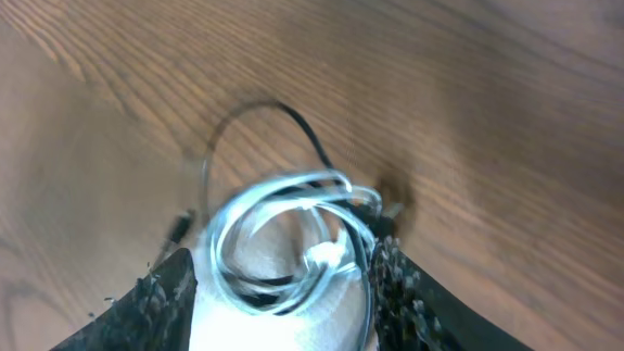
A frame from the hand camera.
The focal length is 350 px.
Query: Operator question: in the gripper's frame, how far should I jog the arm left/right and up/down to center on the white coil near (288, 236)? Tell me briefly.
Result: Move the gripper 10 mm right and 99 mm down.
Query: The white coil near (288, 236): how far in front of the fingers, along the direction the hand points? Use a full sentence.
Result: The approach-axis offset between the TCP and the white coil near (288, 236) is 148 mm.
